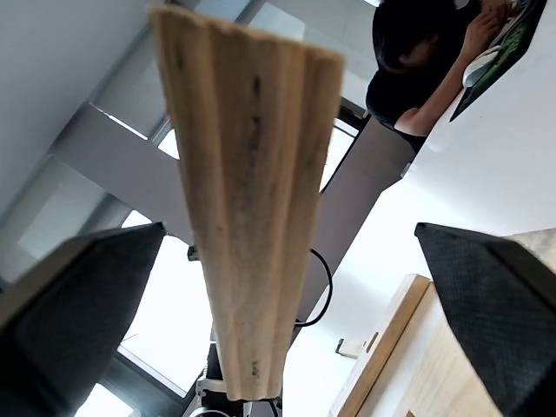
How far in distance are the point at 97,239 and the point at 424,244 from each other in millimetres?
95

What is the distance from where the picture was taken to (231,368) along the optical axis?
121mm

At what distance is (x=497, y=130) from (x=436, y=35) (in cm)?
67.6

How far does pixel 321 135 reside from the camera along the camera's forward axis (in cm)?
6.1

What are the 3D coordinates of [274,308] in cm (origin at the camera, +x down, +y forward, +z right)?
(3.0, 9.1, -0.2)

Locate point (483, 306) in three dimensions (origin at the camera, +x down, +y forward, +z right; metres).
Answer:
(0.020, 0.062, 0.048)

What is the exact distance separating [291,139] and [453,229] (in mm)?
55

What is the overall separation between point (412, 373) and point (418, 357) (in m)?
0.02

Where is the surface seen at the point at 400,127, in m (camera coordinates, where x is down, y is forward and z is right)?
(-0.359, 1.003, 0.454)

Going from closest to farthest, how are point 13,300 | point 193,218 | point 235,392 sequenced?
point 13,300, point 193,218, point 235,392

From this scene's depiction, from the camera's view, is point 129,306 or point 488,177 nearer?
point 129,306

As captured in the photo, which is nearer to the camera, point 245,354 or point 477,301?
point 477,301

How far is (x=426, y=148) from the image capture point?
0.78 metres

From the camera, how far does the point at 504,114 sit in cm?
43.6

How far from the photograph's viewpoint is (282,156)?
6.1 centimetres

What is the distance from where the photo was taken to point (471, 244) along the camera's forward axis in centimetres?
6.5

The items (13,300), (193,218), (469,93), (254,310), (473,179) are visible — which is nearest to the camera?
(13,300)

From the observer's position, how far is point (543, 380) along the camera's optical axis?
48 millimetres

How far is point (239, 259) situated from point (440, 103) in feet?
3.30

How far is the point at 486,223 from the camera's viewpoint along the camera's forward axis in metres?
0.31

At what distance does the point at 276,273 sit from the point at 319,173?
3.4 centimetres

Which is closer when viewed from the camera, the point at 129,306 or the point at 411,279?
the point at 129,306

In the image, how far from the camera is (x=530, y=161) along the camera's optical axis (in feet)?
0.98
